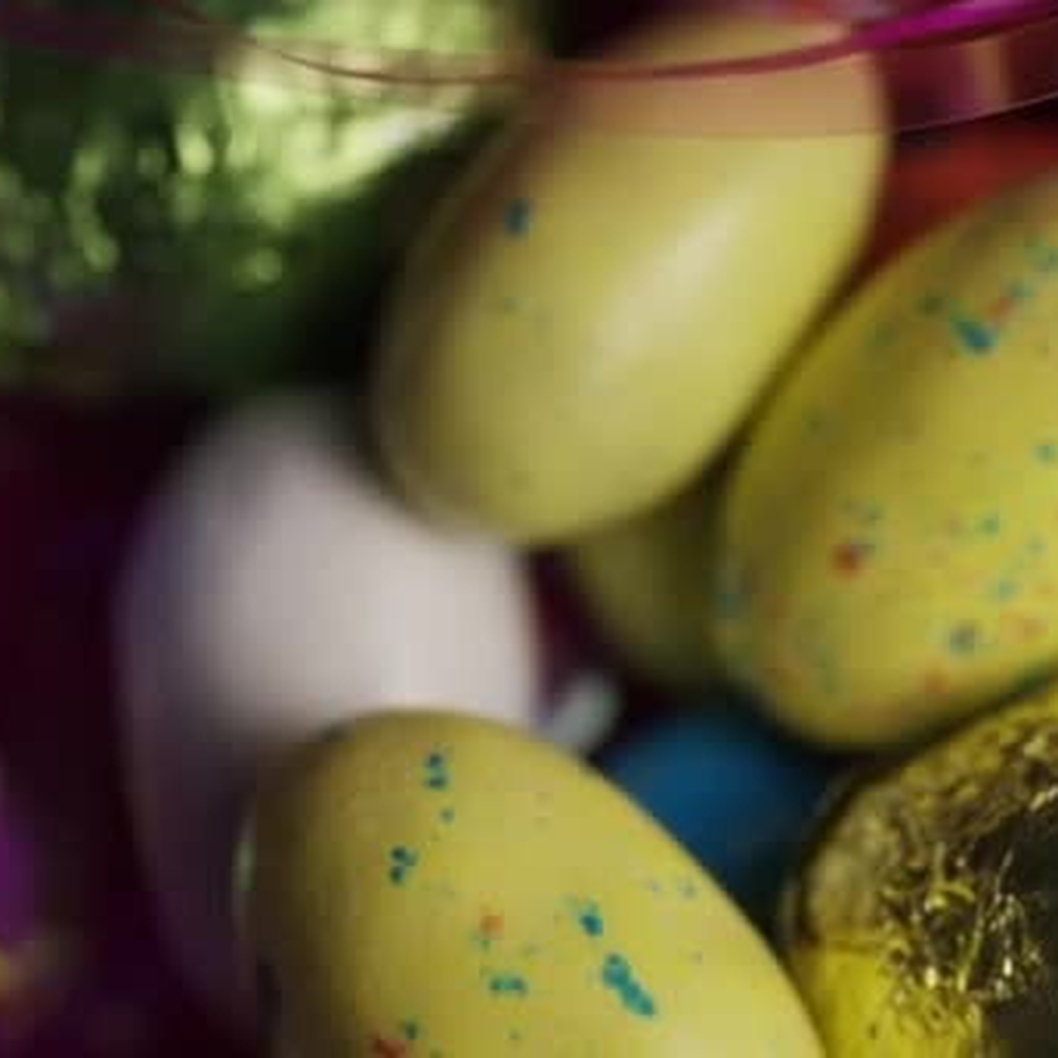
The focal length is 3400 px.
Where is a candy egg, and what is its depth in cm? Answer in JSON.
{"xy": [286, 641], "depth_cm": 16.0}
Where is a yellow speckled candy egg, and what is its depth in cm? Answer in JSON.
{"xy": [997, 453], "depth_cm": 15.3}
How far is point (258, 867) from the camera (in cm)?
14.5
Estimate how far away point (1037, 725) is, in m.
0.151
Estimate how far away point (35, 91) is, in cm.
16.6
